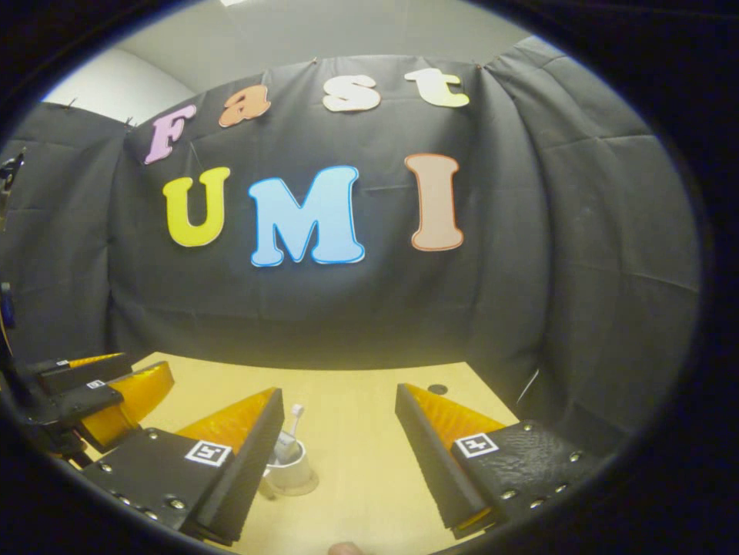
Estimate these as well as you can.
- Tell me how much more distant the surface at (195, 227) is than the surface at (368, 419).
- 0.213 m.
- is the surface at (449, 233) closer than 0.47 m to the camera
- No.
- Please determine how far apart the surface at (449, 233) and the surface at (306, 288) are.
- 0.439 m.
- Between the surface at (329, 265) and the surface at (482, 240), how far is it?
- 0.444 m.
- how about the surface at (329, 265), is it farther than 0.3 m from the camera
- Yes.
